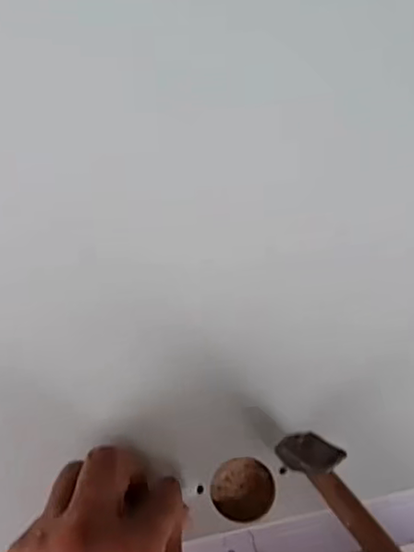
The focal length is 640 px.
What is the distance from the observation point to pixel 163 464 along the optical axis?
340 mm

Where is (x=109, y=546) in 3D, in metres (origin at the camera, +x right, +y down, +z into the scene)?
(-0.041, 0.114, 0.250)

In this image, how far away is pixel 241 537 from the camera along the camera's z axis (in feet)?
1.138

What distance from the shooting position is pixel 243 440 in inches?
13.58

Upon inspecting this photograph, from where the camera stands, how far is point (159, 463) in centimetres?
34.0

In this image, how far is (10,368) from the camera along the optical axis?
30.22 inches

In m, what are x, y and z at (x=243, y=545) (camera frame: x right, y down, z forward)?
(0.021, 0.157, 0.346)

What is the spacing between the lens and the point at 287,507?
1.095ft

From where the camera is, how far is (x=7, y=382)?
76.7 cm

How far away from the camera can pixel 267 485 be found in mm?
346

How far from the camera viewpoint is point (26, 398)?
77.0 centimetres
